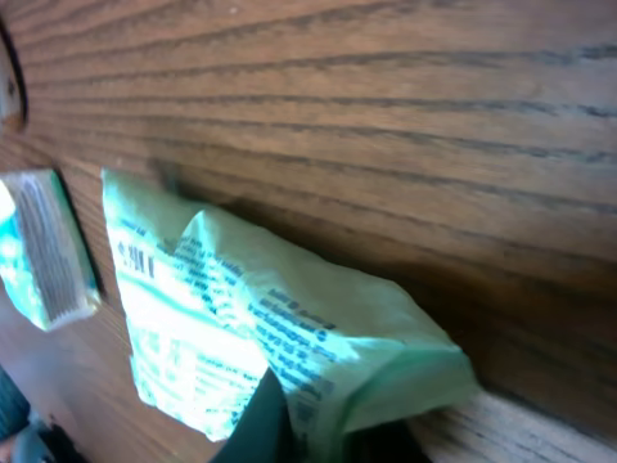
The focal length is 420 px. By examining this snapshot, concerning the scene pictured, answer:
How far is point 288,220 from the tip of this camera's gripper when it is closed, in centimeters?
4.1

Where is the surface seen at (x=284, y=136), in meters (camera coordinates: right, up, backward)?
(-0.005, 0.022, -0.100)

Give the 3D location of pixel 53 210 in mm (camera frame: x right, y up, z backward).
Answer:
(-119, 10, -202)

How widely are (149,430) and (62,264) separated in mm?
118

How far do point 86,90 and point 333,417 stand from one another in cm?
15.0

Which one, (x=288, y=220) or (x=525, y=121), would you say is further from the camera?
(x=288, y=220)

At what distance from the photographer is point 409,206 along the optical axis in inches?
3.27

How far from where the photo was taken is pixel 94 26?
14.1 cm

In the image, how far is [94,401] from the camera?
1.086 feet

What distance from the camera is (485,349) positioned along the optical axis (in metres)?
0.08

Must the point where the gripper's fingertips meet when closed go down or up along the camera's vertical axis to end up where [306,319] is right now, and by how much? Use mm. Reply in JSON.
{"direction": "up", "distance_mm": 18}

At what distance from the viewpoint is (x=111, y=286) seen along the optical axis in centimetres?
21.6

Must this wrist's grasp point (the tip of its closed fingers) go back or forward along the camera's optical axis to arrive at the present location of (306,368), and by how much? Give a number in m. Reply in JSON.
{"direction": "back", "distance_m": 0.021}

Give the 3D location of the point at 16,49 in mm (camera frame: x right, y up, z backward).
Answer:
(-128, 80, -190)

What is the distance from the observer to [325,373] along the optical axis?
0.07m

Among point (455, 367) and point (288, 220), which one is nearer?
point (455, 367)

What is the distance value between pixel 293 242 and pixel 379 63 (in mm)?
50

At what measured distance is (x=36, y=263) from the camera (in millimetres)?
198

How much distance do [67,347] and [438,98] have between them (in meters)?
0.34

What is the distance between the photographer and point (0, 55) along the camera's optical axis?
0.19 meters

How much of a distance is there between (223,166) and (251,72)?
0.03 meters

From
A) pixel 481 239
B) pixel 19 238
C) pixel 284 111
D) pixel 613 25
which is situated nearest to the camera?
pixel 613 25

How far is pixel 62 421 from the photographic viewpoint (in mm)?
465

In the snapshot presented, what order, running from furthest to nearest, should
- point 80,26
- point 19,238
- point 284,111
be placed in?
point 19,238 → point 80,26 → point 284,111

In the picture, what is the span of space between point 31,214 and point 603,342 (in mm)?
219

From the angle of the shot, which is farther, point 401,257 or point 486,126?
point 401,257

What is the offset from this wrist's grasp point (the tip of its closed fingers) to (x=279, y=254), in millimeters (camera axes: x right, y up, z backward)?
(-13, 29, -1)
